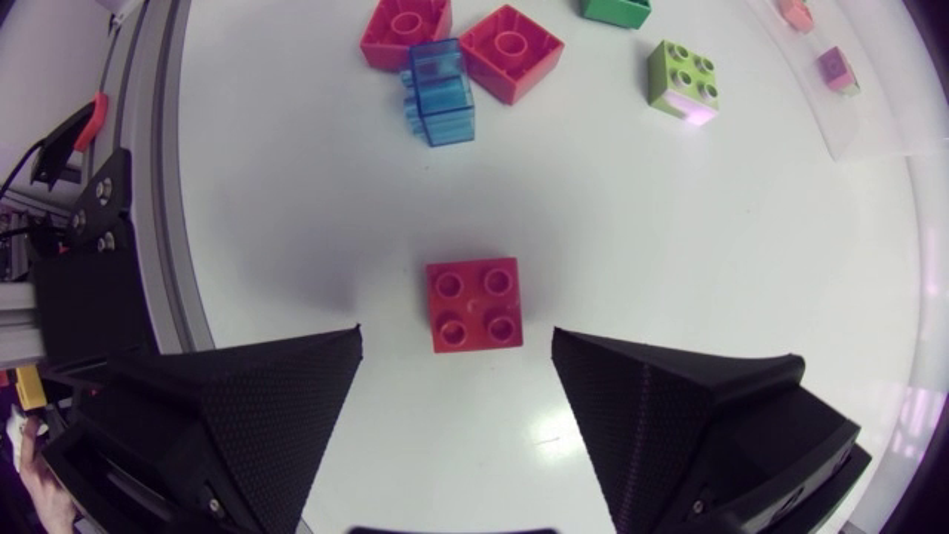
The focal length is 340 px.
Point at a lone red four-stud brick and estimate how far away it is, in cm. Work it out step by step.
Pixel: (475, 303)
Endpoints: (427, 309), (519, 301)
Size in pixels = √((519 − 427)² + (309 − 301)²) = 92 px
True size ≈ 3.2 cm
Depth = focal length × true size ÷ size in pixels = 340 × 3.2 ÷ 92 = 11.8 cm
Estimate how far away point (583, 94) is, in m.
0.135
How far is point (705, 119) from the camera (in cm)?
12.5
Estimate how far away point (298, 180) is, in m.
0.138
